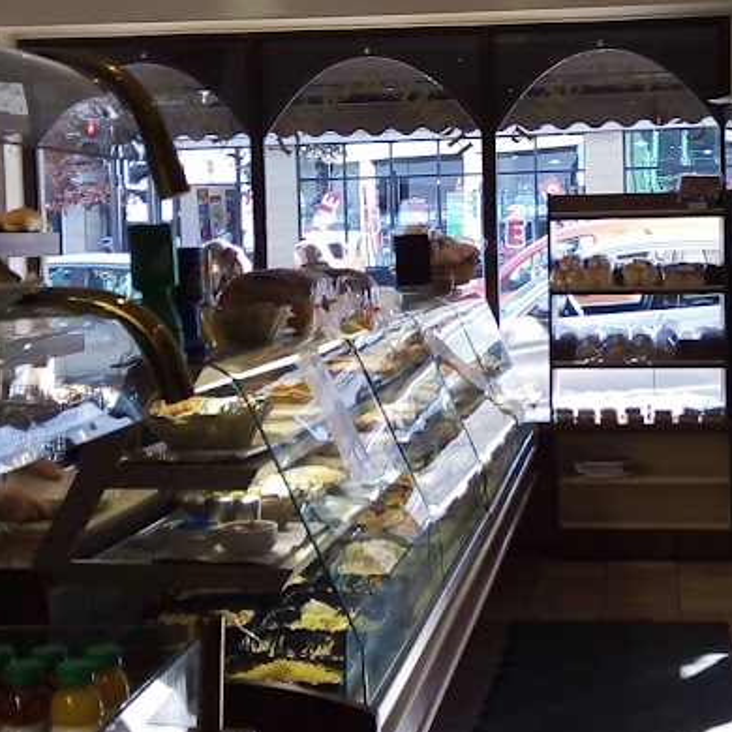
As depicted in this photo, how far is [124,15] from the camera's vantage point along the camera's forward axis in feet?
24.0

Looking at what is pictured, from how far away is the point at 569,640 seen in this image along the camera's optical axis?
5762 millimetres

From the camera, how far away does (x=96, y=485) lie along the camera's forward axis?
3.06 m

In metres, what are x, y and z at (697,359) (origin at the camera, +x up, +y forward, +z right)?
(0.03, 7.07, 1.79)

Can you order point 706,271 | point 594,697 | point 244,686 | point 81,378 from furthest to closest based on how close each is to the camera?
point 706,271, point 594,697, point 244,686, point 81,378

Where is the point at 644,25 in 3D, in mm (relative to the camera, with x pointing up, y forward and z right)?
(1894, 7198, 1545)

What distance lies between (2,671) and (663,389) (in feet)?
18.8

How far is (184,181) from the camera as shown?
1879 millimetres

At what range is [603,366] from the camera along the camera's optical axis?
719 cm

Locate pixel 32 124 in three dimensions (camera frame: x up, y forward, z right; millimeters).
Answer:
(320, 1794, -437)

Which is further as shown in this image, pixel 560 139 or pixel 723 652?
pixel 560 139

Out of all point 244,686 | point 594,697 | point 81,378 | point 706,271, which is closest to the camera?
point 81,378

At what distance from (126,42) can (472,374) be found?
3.19 m

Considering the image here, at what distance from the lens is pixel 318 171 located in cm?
779

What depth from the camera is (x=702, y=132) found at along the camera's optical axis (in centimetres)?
728

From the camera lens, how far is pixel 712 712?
4787 mm

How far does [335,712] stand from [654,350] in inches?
181

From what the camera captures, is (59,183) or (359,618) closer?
(59,183)

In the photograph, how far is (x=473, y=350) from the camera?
6240 mm

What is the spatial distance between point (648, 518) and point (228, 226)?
2.96m

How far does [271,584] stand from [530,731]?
1956 millimetres

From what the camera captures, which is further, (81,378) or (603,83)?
(603,83)

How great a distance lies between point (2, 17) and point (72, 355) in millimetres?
6048
